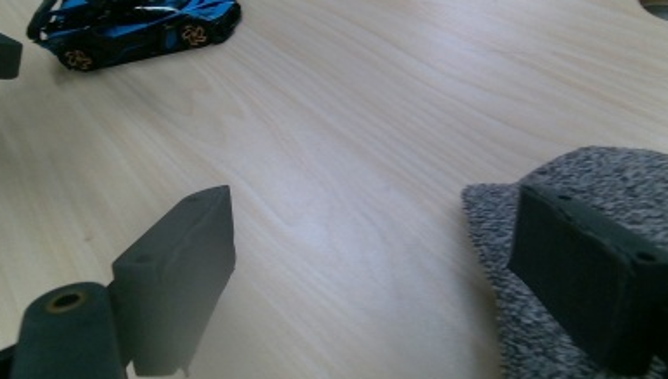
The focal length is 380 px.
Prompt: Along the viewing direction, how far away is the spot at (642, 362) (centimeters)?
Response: 6.7

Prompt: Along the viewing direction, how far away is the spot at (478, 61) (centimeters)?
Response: 23.4

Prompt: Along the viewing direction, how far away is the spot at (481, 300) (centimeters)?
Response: 15.7

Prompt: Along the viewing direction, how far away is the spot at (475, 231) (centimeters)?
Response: 14.7

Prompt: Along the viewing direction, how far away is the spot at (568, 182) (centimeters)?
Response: 14.0

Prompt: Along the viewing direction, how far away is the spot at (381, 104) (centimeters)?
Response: 22.6

